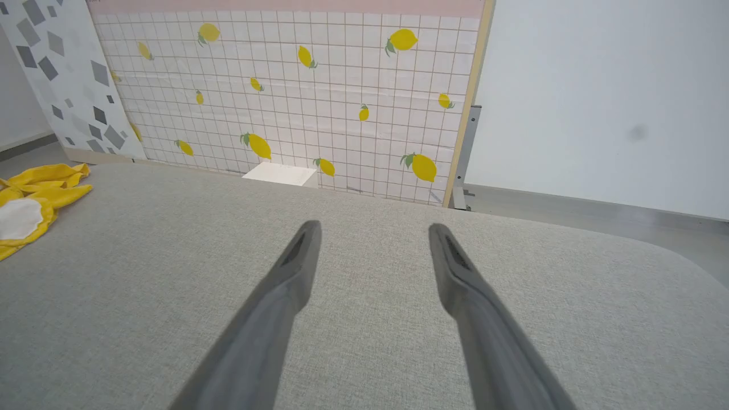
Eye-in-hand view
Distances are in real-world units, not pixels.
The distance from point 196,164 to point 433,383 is 1234mm.
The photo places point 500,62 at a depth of 869mm.
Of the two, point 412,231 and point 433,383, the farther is point 412,231.
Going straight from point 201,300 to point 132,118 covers 1221mm.
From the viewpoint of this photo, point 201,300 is 259mm away.
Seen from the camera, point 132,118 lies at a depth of 1093mm.
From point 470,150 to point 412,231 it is 763mm.
